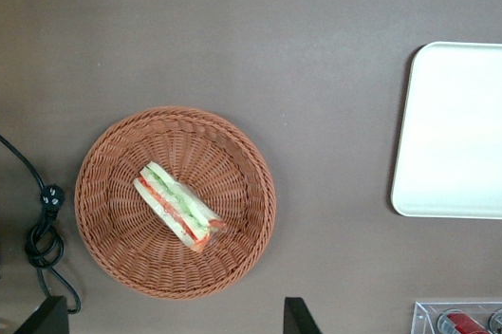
Please report the left/right offset of the sandwich from the gripper. (Unit: centimetres) Digits only. Use signs: + is right.
-2.4
tool tip to the round reddish-brown wicker basket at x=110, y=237, distance please
(Unit: centimetres) Digits only.
43.7
Advance the TCP 20 centimeters along its approach direction: would it remain short of the sandwich? Reply YES or NO.
YES.
